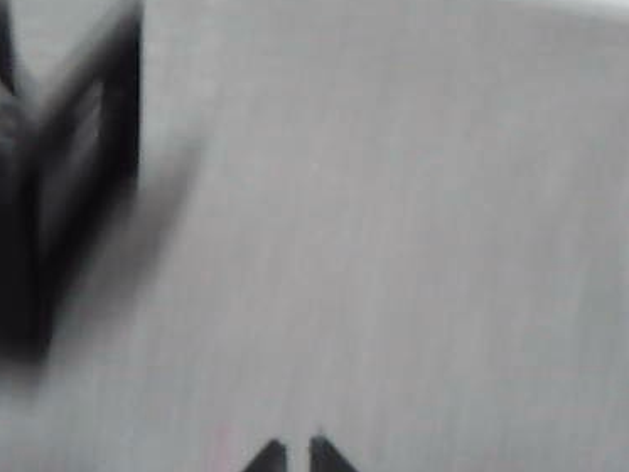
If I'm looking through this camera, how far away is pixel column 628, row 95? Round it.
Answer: It's roughly 55 cm from the lens.
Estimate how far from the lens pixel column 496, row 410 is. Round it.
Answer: The depth is 28 cm.
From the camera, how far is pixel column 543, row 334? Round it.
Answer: 32 cm, roughly.
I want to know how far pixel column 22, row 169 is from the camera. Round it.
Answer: 22 cm or so.
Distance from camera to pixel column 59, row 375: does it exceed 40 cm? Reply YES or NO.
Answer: NO
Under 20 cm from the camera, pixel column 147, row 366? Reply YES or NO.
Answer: NO
